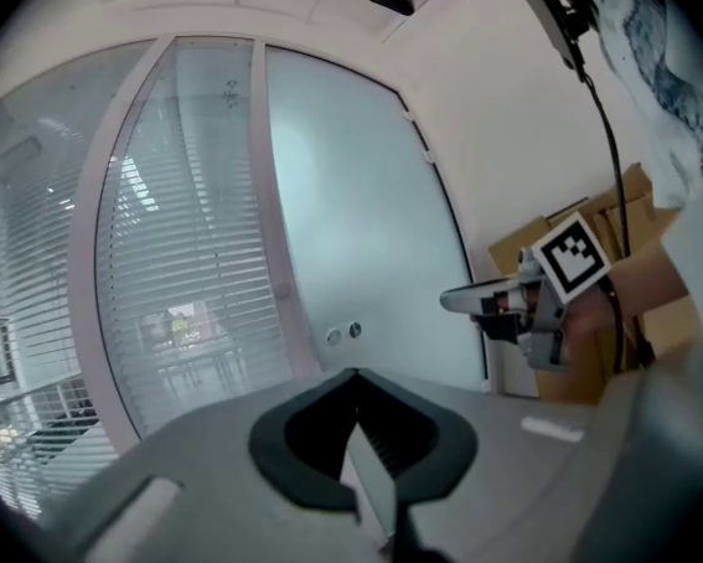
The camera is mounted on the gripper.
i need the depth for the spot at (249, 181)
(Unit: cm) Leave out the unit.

37.0

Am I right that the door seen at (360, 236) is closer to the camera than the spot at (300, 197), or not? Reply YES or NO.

NO

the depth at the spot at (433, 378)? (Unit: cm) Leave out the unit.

62.5

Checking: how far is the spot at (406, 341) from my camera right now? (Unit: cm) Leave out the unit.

57.7

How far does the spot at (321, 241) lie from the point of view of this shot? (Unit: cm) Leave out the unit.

47.3

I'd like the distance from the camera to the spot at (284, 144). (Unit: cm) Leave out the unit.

45.0

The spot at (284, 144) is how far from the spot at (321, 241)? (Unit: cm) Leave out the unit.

31.5

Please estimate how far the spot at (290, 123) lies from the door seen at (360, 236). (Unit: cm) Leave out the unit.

43.3

